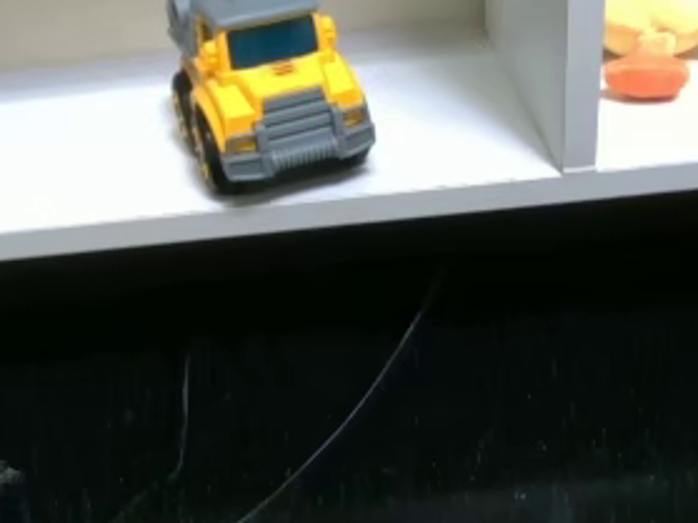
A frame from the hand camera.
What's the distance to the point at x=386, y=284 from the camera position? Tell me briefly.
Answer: Close to 41.0 centimetres.
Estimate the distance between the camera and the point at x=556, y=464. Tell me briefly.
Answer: Approximately 29.7 centimetres.
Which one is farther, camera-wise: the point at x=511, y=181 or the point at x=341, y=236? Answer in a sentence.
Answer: The point at x=341, y=236 lies farther out.
